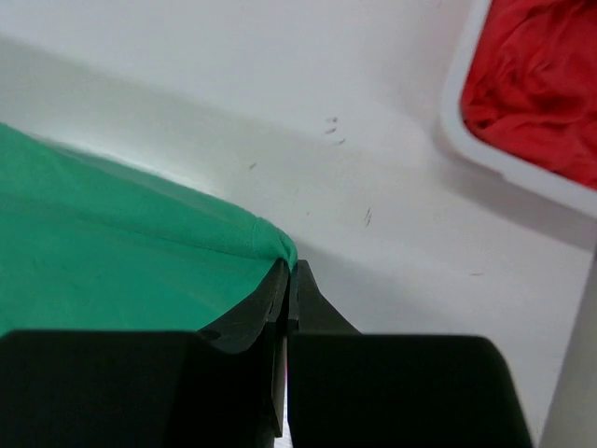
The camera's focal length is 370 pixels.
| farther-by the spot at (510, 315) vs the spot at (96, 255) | 58 mm |
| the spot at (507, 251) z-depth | 357 mm |
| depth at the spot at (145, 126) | 332 mm |
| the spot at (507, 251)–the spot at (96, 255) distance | 374 mm |
